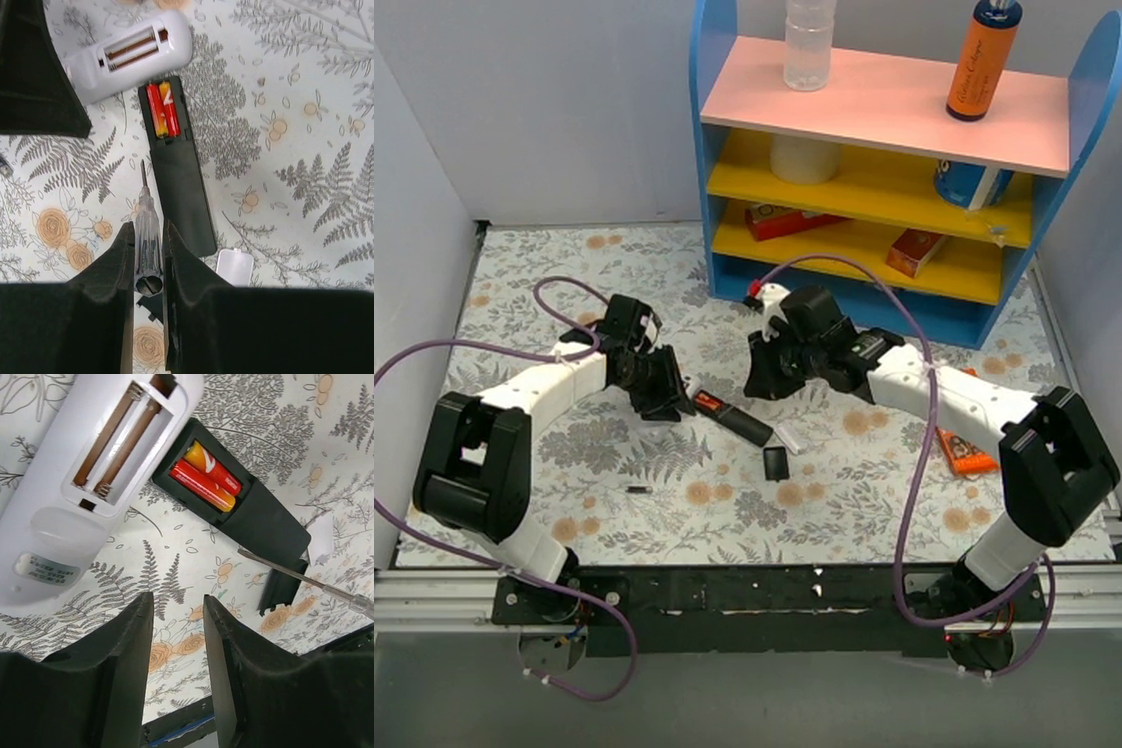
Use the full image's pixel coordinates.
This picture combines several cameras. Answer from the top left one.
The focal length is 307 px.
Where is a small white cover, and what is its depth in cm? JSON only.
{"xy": [236, 266], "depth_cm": 24.9}
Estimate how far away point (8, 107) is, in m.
0.175
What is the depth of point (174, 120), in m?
0.245
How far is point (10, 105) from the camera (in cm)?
17.5
